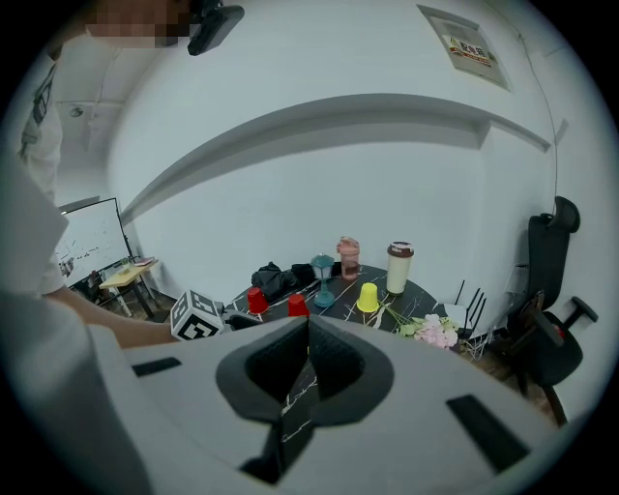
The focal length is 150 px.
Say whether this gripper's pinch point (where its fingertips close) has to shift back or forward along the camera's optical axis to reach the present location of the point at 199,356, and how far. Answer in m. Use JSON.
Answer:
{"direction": "back", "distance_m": 0.060}

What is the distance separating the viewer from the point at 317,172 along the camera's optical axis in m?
0.679

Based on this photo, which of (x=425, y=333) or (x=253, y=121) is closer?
(x=425, y=333)

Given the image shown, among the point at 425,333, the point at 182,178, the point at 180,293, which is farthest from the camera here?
the point at 180,293

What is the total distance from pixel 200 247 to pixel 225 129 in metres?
0.945

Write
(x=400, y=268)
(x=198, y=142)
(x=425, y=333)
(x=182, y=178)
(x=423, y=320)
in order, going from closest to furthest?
1. (x=425, y=333)
2. (x=423, y=320)
3. (x=400, y=268)
4. (x=198, y=142)
5. (x=182, y=178)

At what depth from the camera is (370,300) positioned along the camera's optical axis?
1.412ft

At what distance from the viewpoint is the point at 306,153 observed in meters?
0.659

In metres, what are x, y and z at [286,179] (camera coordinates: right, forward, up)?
(-0.112, 0.725, 0.343)

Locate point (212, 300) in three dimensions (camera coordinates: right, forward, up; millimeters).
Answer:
(-194, 253, -113)

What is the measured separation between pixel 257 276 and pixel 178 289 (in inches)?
69.51

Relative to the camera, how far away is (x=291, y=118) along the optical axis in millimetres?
557

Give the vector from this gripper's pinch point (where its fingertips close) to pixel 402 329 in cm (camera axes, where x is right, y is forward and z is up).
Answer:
(24.7, 19.4, -16.3)

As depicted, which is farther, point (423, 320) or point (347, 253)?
point (347, 253)

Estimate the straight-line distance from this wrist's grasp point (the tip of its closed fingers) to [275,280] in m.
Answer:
0.509

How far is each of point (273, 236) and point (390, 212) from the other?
657 mm

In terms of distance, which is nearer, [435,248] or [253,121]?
[253,121]

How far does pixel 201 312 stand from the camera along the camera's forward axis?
0.625ft

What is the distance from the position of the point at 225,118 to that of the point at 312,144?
0.459m

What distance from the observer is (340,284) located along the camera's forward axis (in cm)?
60.6

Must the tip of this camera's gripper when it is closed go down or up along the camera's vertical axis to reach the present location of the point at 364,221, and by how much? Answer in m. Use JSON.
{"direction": "up", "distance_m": 0.167}

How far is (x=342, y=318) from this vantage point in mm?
426

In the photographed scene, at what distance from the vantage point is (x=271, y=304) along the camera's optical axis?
533 millimetres

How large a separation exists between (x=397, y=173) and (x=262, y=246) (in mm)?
855

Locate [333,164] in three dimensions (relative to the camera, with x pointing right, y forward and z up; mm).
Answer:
(122, 649, 386)

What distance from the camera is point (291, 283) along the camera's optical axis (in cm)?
61.7

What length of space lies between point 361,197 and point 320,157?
282mm
